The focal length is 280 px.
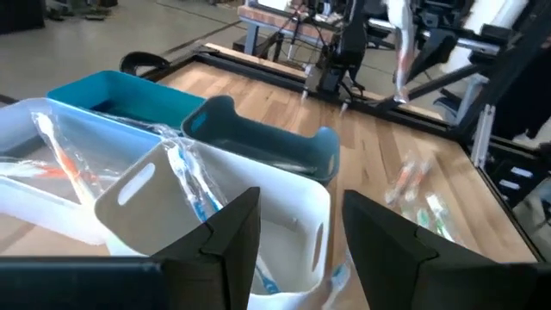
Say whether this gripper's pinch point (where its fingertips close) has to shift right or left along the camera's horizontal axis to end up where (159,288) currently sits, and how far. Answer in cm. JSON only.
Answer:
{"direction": "left", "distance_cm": 2.5}

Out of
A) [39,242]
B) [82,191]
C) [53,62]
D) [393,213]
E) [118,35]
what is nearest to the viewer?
[393,213]

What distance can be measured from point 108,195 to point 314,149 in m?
0.293

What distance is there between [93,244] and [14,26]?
12.233 ft

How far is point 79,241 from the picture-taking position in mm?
280

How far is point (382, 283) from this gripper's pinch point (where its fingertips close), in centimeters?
4.2

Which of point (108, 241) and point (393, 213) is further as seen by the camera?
point (108, 241)

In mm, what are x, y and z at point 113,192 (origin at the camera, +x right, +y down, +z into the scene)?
(-149, 32, 252)

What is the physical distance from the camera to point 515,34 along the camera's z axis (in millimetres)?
579

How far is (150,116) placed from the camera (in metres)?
0.478

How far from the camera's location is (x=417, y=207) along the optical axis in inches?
17.19

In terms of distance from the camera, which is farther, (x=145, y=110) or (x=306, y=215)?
(x=145, y=110)

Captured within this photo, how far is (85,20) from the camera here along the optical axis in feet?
11.310

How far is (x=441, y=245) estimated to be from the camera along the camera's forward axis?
0.064 meters

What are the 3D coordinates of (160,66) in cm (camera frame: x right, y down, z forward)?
(-26.0, -20.2, 61.7)

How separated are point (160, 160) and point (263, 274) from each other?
164mm

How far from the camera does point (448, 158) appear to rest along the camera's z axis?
630mm

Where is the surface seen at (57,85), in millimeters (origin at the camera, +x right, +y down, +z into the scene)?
(-1713, -559, 2146)

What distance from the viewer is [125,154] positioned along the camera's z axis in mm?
359

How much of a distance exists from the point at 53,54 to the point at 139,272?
11.090 ft

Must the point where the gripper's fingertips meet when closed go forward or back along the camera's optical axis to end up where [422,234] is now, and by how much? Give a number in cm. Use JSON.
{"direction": "back", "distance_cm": 4.0}

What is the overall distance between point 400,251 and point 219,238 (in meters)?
0.043

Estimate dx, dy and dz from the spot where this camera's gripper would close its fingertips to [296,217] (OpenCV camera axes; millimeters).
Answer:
(13, 54, 229)

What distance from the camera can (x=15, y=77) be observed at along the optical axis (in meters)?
2.100

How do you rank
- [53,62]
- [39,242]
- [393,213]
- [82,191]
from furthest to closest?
[53,62], [82,191], [39,242], [393,213]

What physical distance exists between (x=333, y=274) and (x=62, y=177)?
325 millimetres
